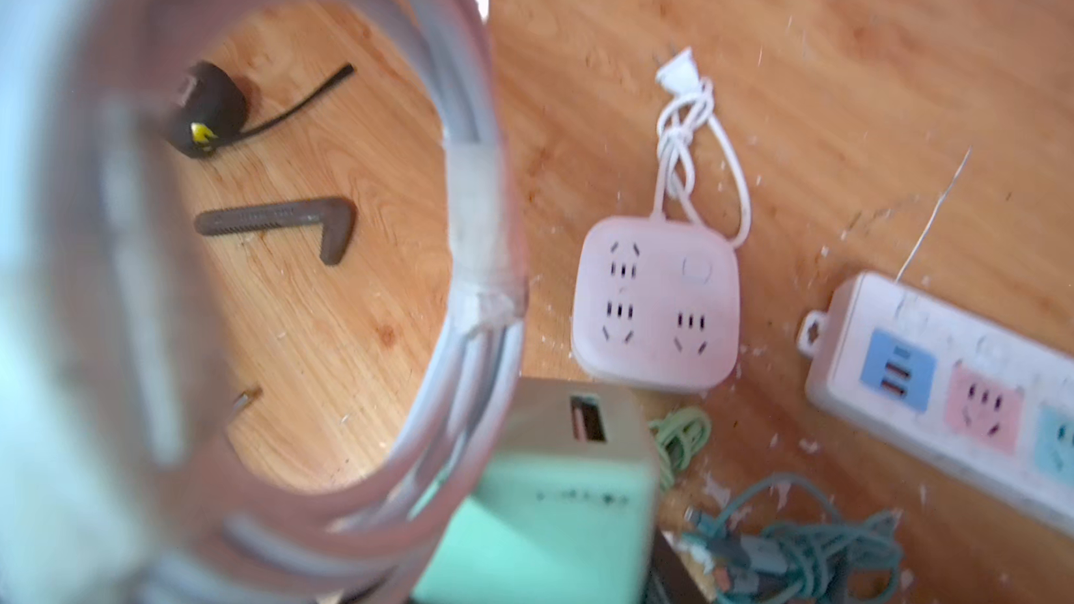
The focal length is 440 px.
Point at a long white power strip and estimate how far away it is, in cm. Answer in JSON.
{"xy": [1027, 422], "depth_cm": 23.1}
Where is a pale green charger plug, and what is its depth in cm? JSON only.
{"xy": [537, 574], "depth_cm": 6.9}
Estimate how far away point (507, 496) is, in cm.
6.6
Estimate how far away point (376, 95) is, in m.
0.38
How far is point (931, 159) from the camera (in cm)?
32.0
